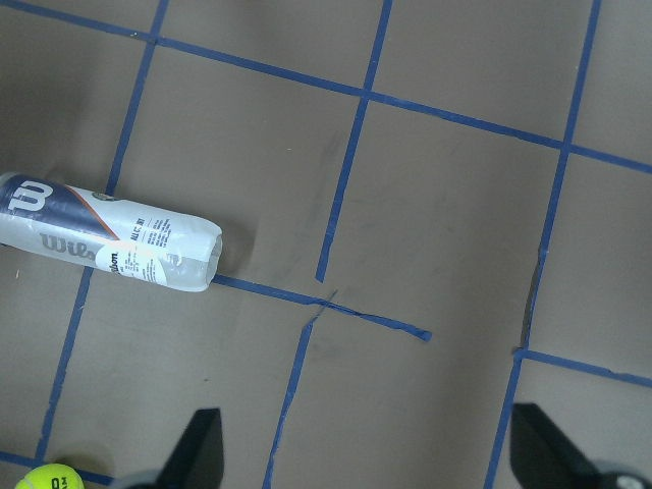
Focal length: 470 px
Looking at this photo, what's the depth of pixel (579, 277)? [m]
0.536m
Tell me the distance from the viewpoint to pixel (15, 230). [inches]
17.4in
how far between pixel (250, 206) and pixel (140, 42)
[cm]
21.9cm
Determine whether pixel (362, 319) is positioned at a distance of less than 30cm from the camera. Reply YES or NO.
NO
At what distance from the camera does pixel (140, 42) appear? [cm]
52.2cm
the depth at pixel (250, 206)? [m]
0.523m
